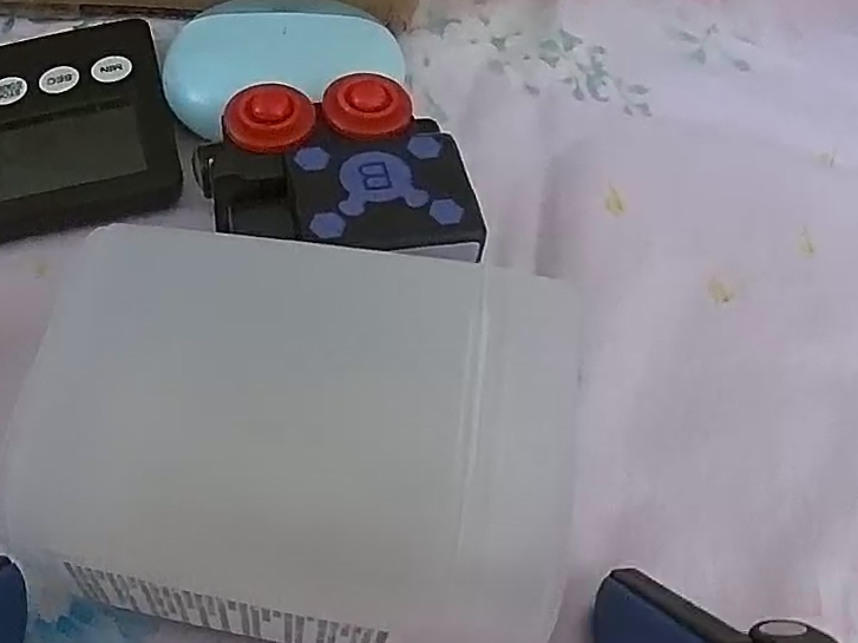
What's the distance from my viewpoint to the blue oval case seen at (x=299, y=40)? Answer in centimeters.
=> Depth: 20.0 centimeters.
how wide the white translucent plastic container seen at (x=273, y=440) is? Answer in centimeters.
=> Probably around 8.4 centimeters.
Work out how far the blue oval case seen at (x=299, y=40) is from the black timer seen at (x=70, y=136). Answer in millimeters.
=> They're about 59 millimeters apart.
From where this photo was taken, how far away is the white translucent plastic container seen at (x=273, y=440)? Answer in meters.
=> About 0.126 meters from the camera.
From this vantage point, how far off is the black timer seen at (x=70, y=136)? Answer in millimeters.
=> 201 millimeters or so.
